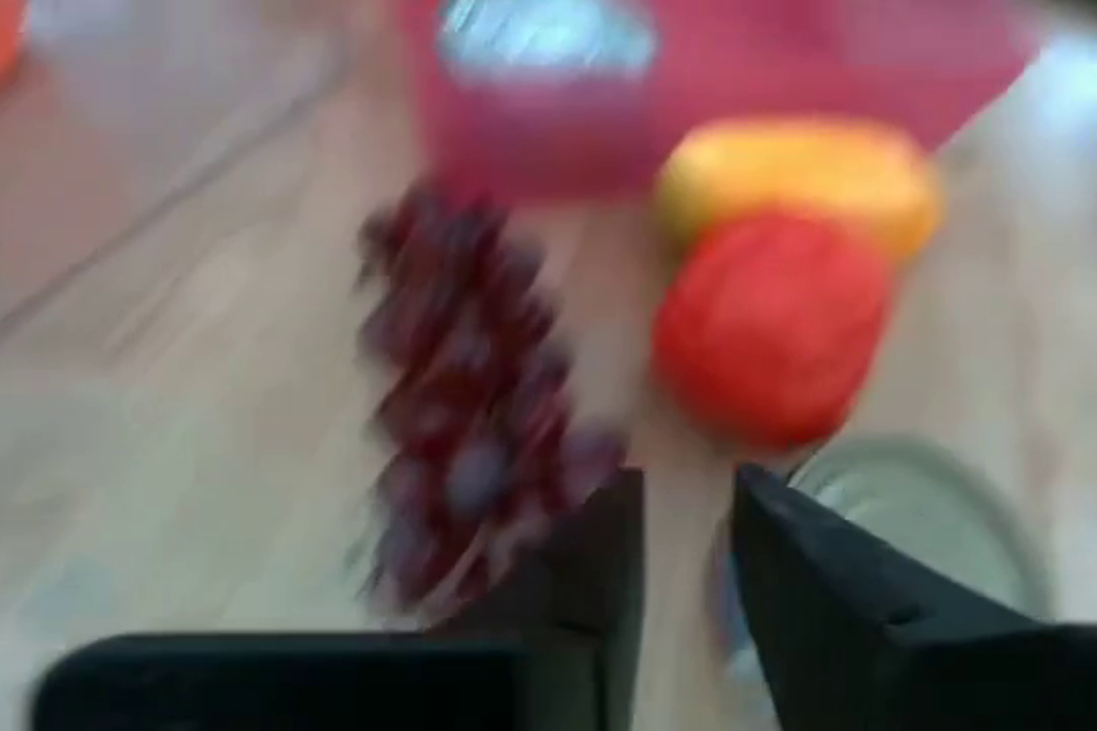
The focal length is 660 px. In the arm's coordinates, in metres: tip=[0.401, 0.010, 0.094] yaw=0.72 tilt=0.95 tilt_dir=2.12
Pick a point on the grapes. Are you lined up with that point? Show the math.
Grapes: pixel (468, 425)
Where the gripper would land if lowered straight down: (580, 618)
Gap right in the picture ≈ -0.037 m
Gap up in the picture ≈ 0.035 m
Picture right, in the arm's axes = (cos(yaw), sin(yaw)) = (cos(0.72), sin(0.72)) = (0.752, 0.659)
Picture up, in the arm's axes = (-sin(yaw), cos(yaw)) = (-0.659, 0.752)
Move = gap right × picture right + gap up × picture up = -0.037 × (0.752, 0.659) + 0.035 × (-0.659, 0.752) = (-0.051, 0.002) m
New position = tip + move = (0.401, 0.010) + (-0.051, 0.002) = (0.350, 0.012) m
Distance to move = √((-0.051)² + 0.002²) = 0.051 m
Lined up (within 0.02 m)? 0.051 ≥ 0.02, so no
